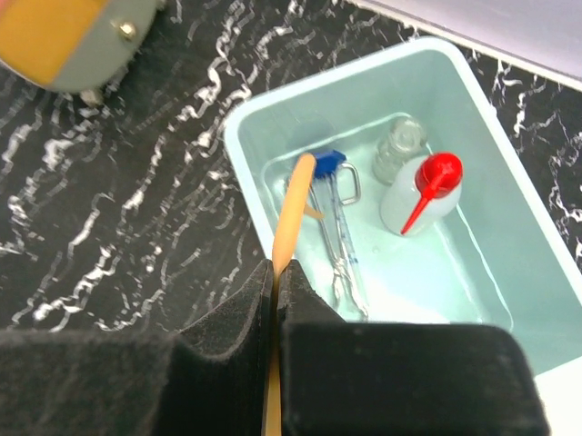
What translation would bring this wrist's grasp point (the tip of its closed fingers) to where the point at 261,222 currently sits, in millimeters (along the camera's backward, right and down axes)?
(-157, -18, -16)

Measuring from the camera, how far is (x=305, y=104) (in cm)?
34.7

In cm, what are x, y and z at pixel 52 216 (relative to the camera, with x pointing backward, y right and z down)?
(-47.2, -28.5, -0.2)

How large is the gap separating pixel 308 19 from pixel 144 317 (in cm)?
42.1

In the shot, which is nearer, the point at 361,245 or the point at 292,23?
the point at 361,245

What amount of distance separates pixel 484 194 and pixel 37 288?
48.8 cm

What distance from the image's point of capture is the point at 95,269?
0.46 meters

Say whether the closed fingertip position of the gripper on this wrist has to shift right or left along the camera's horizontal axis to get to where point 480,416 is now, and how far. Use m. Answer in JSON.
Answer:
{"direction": "right", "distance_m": 0.019}

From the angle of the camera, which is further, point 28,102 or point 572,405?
point 28,102

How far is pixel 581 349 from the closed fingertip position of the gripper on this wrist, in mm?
261

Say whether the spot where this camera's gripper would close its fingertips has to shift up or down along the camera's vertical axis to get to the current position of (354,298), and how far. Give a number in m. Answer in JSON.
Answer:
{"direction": "down", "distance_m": 0.068}

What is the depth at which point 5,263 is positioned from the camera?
463mm

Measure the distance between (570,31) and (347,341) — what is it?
56.4cm

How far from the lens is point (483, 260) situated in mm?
390

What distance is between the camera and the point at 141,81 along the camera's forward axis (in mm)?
506

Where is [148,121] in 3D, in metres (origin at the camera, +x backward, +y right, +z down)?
(-0.493, -0.177, -0.120)

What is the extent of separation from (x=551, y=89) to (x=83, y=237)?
23.27 inches

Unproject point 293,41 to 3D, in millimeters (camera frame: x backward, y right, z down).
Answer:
(-507, 3, -227)

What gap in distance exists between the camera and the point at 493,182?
333 millimetres

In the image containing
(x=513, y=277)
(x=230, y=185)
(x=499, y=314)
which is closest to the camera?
(x=513, y=277)

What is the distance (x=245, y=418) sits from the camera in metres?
0.07

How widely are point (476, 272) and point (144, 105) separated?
437 mm

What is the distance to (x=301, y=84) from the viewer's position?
0.33 metres

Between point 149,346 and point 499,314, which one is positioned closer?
point 149,346

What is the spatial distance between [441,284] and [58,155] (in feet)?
1.57

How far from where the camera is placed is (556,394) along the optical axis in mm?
396

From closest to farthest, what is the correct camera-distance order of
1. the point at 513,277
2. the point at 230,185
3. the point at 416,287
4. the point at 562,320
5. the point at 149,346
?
the point at 149,346
the point at 562,320
the point at 513,277
the point at 416,287
the point at 230,185
